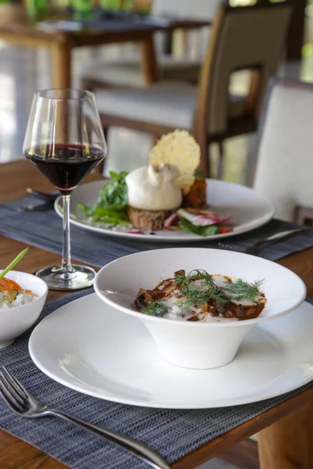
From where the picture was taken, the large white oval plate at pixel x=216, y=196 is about 1.608 m away.
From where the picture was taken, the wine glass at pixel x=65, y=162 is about 1.293 m away.
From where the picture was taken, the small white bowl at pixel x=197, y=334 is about 1.069 m away.
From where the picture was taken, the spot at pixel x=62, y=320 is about 1.164 m away.
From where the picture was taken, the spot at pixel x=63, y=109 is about 1.280 m away.
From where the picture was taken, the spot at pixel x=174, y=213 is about 1.490 m away.
